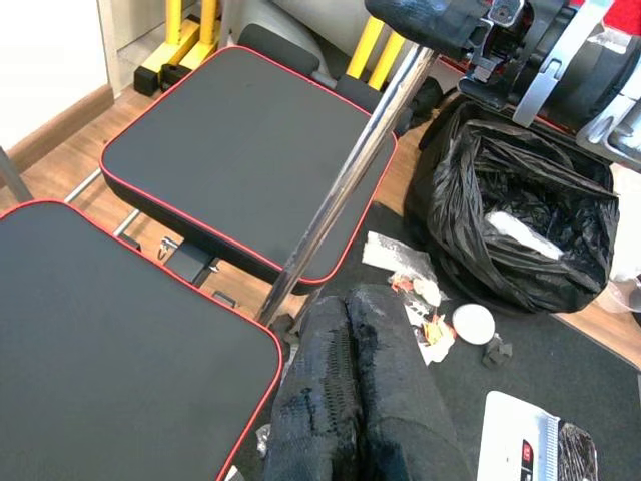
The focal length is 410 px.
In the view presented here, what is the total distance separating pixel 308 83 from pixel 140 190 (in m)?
0.294

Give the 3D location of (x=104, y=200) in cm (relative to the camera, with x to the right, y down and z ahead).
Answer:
(-48.8, -8.2, 87.9)

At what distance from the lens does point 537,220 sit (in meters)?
1.169

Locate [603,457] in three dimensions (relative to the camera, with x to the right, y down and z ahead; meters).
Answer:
(0.653, 0.519, 0.953)

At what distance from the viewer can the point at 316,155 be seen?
517 mm

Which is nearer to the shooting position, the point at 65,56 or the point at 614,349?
the point at 65,56

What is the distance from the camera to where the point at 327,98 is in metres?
0.580

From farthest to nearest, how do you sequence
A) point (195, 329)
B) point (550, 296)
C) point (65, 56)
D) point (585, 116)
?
point (550, 296), point (65, 56), point (195, 329), point (585, 116)

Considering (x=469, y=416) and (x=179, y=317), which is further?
(x=469, y=416)

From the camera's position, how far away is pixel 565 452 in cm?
84.3

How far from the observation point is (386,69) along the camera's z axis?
1134mm

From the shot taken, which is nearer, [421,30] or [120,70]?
[421,30]

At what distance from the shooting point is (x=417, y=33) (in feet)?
0.768

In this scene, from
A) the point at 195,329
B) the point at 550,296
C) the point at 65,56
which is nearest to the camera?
the point at 195,329

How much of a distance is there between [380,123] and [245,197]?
21.9 centimetres

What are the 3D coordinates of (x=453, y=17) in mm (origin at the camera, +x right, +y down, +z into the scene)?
(69, -120, 219)

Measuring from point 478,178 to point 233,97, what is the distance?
0.736 meters

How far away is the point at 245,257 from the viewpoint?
0.422 meters

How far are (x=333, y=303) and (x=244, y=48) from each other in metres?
0.585

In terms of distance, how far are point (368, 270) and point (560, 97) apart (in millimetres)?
794

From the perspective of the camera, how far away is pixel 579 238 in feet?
3.463

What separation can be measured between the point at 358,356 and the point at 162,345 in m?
0.311

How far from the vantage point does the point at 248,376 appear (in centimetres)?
34.8
